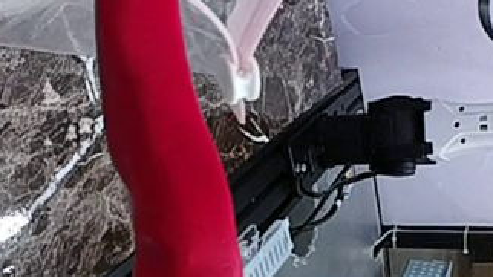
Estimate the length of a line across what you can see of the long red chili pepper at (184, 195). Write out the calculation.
Physical size ≈ 1.7 cm
Opposite edges: (132, 201), (229, 190)
Apparent size = √((229 − 132)² + (201 − 190)²) = 98 px
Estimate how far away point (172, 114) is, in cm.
8.9
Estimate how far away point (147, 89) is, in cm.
8.9
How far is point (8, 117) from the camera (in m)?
0.283
